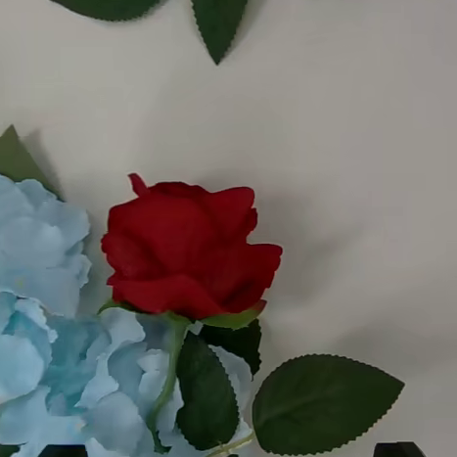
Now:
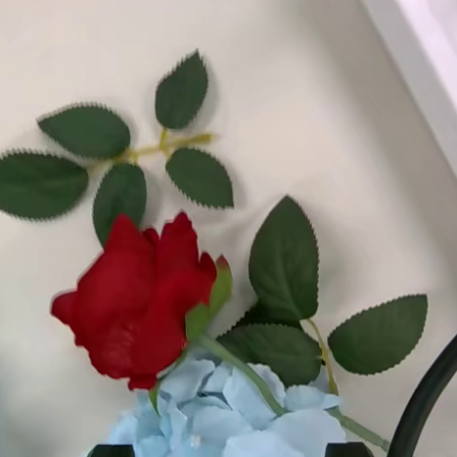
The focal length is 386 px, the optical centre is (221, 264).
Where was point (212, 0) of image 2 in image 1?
out of view
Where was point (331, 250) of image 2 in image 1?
out of view
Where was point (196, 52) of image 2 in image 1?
out of view
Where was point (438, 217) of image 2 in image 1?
out of view
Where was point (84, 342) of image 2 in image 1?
moved
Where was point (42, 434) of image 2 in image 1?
hidden
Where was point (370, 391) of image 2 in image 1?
out of view
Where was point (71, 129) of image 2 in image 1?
out of view
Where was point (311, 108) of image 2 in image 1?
out of view
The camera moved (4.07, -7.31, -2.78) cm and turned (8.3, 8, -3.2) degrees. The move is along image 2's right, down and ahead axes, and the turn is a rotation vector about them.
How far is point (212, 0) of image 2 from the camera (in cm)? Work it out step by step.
Match in image 1: out of view, so can't triangulate
Depth by eye ≈ 21.4 cm
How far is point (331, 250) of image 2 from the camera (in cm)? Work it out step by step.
Match in image 1: out of view, so can't triangulate
Depth by eye ≈ 22.6 cm
